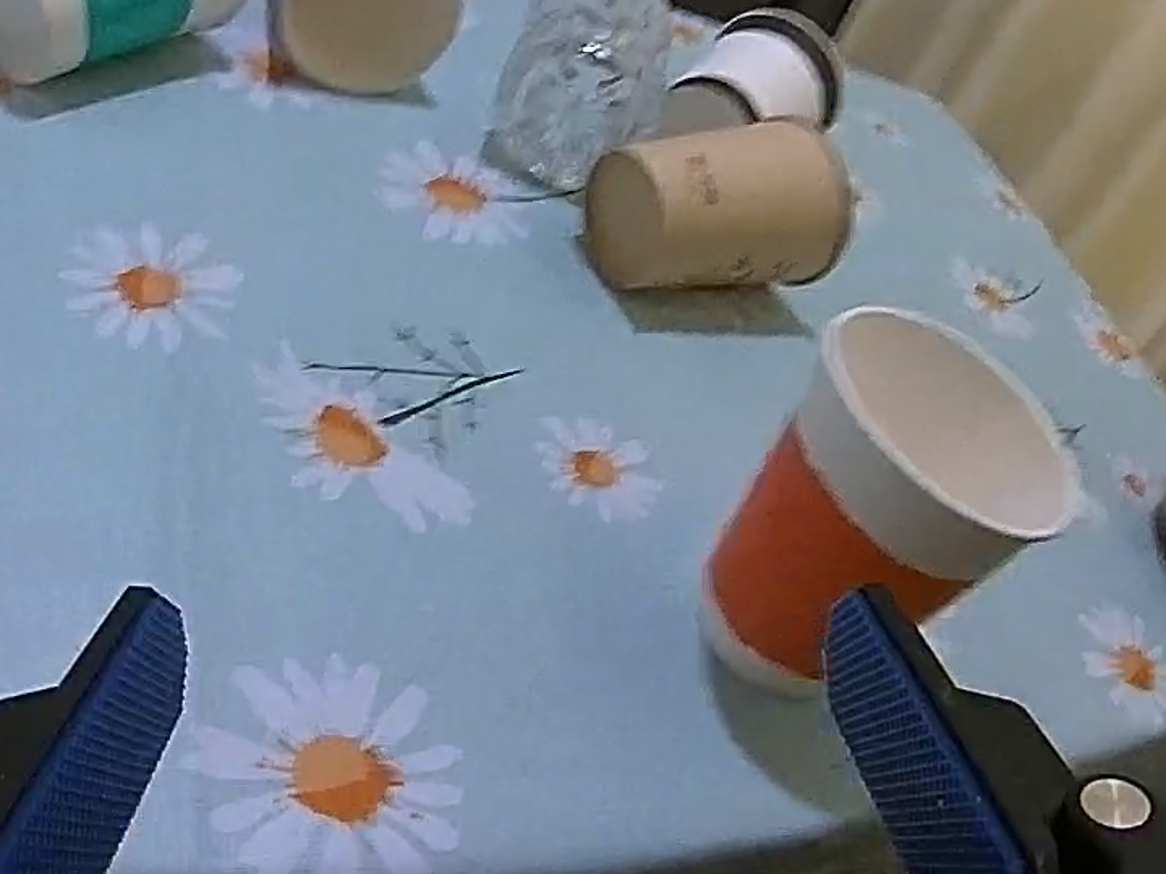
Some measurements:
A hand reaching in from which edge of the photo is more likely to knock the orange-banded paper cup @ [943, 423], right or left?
right
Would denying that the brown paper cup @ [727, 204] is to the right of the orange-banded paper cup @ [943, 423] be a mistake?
no
